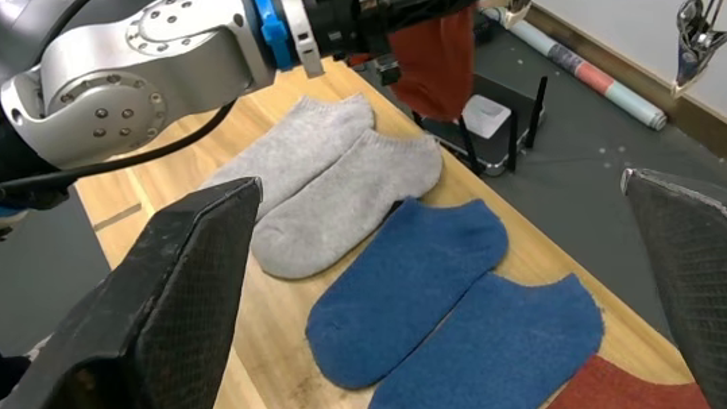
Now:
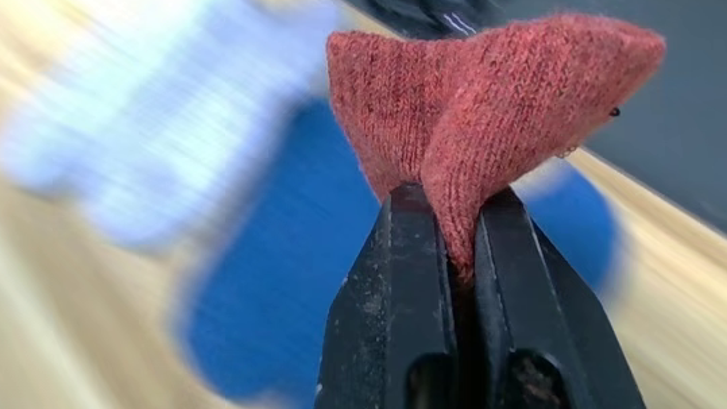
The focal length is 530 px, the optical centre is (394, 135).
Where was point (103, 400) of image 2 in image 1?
[246, 376]
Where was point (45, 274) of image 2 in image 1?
hidden
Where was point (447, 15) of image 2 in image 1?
[481, 154]
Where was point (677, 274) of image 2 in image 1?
[634, 355]
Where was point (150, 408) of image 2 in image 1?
[280, 386]
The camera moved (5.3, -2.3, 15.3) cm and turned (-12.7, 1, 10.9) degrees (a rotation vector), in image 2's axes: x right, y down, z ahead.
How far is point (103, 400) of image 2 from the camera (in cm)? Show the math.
Same point in image 1: (246, 376)
Lens distortion: small
Without the rotation = (246, 376) rotated by (12.7, -1, -10.9) degrees = (282, 269)
Shift in x = 282 - 103 = 179 px
Pixels from centre = 282 - 394 = -112 px
Depth = (focal length * move right - pixels from centre * move ahead) / shift = (530 * 5.3 - (-112) * 15.3) / 179 = (2809 - (-1713.6)) / 179 = 4522.6 / 179 = 25.3 cm
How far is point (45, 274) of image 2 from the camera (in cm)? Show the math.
Same point in image 1: hidden, so can't triangulate
Depth by eye ≈ 28.4 cm
